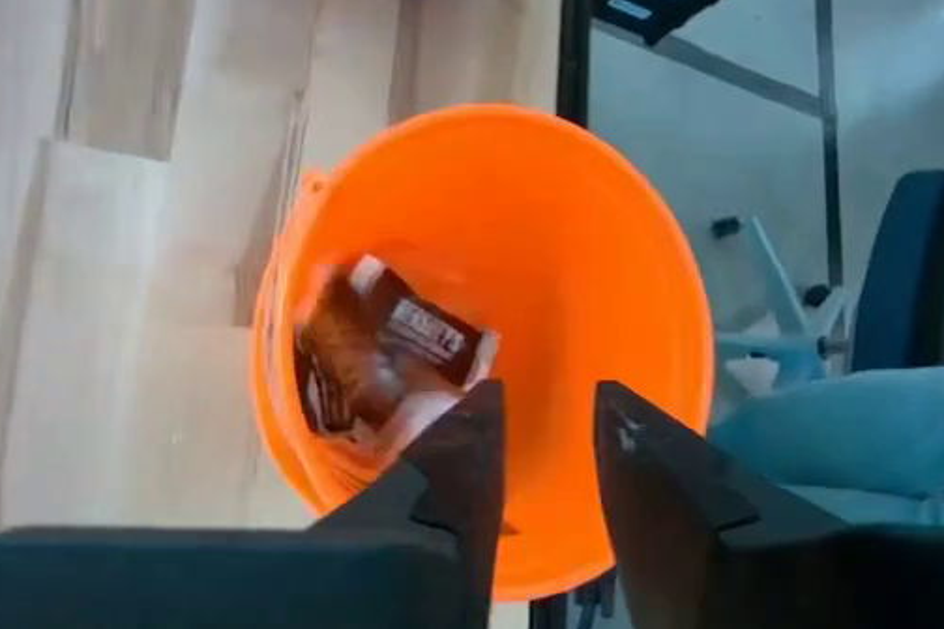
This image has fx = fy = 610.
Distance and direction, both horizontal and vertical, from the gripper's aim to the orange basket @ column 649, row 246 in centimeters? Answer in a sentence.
The planar move that aligns the end effector with the orange basket @ column 649, row 246 is 4.2 cm to the right and 0.2 cm up.
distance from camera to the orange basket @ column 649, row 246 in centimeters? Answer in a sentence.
The range from the camera to the orange basket @ column 649, row 246 is 21.6 cm.
